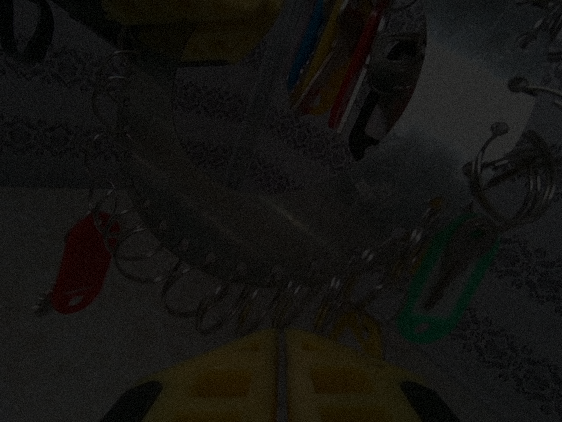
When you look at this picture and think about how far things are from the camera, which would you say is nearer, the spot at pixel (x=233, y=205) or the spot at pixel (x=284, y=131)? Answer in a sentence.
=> The spot at pixel (x=233, y=205) sits closer.
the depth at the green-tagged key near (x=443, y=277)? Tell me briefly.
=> Approximately 9.7 cm.
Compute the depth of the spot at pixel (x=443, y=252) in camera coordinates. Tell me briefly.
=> Estimated at 9.3 cm.
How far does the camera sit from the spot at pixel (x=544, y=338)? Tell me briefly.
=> Around 48.9 cm.
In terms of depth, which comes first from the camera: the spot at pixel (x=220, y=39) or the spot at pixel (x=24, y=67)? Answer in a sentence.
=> The spot at pixel (x=220, y=39) is nearer.
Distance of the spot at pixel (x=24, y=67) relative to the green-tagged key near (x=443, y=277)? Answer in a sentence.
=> My estimate is 71.0 cm.
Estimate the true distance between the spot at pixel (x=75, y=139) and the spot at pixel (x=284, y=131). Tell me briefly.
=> About 45.1 cm apart.
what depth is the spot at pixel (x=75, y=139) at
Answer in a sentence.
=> It's 66.5 cm away.
